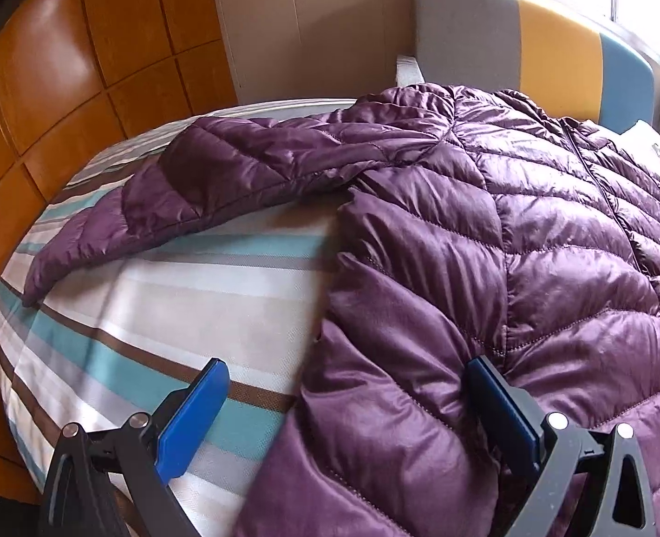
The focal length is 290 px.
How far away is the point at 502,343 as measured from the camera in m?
0.098

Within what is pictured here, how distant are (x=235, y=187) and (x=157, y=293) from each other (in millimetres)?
87

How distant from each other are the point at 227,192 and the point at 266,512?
17.6 cm

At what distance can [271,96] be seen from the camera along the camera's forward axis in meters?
1.290

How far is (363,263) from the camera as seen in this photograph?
0.427ft

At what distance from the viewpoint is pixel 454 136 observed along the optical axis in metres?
0.195

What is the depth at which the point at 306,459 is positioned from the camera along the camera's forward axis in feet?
0.259

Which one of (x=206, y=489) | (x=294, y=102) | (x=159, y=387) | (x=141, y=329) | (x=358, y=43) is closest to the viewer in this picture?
(x=206, y=489)

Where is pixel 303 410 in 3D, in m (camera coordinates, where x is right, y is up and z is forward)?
(-0.010, -0.050, 0.092)

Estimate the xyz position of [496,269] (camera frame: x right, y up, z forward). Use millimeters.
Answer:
(78, 0, 118)

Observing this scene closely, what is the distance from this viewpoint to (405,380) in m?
0.094

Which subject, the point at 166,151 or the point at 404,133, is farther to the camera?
the point at 166,151

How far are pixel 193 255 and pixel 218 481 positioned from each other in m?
0.142

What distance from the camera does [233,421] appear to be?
0.349 feet

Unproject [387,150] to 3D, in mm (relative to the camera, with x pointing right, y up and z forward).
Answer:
(38, 79, 178)

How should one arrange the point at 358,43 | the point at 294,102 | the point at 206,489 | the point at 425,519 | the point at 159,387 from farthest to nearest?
the point at 358,43
the point at 294,102
the point at 159,387
the point at 206,489
the point at 425,519

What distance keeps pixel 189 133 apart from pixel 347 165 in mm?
158

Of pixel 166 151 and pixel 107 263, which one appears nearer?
pixel 107 263

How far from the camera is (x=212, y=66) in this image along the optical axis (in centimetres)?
105.9

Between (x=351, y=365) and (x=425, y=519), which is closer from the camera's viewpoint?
(x=425, y=519)

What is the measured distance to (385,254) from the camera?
130 millimetres

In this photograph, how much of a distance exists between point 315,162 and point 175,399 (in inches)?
5.96

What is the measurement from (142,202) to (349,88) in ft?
4.110
